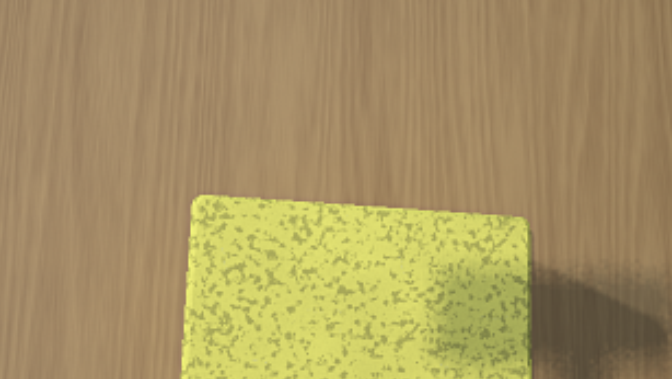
Depth order question: does point (325,104) come after the sponge @ (355,320) going away from the camera? (yes/no)
Answer:
Yes.
distance from the sponge @ (355,320) to point (244,176)? I need it in mm. Roughly is fine.
Answer:
75 mm.
nearer the camera? point (244,176) or point (366,231)
Answer:
Point (366,231).
Give me the range from the camera to point (274,141). I need it in mm. Roughly is fine.
Answer:
263 mm.
Say how far point (325,104) is from point (274,141). I need it in mm. Roughly is fine.
Answer:
24 mm.
